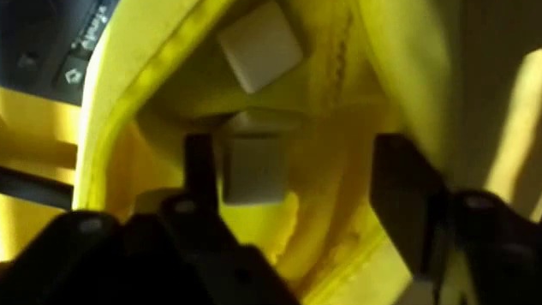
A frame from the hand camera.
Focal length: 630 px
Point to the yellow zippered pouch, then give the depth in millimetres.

(163, 14), 126 mm

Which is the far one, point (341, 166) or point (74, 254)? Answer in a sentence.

Point (341, 166) is further away.

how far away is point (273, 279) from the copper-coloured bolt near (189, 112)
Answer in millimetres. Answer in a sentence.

I can't see the copper-coloured bolt here.

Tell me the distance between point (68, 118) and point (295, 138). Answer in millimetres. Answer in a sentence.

It comes to 64 mm.

